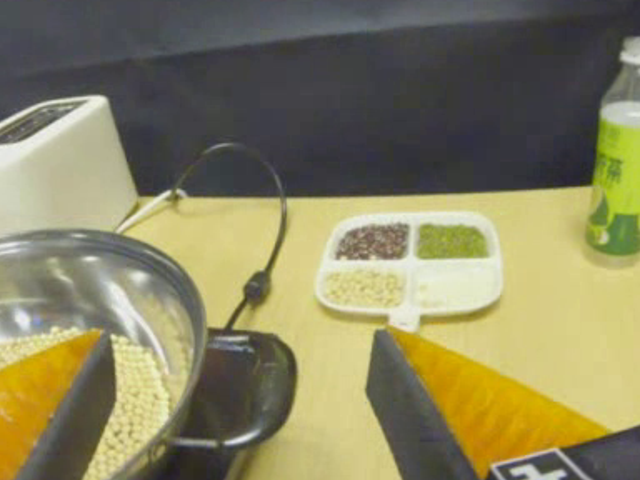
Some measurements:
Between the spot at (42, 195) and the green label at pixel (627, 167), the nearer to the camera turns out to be the green label at pixel (627, 167).
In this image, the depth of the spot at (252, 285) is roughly 46.5cm.
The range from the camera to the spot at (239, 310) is 45.1cm.
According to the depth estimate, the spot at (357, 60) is 66.2cm from the camera.
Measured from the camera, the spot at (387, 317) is 43.2cm away.
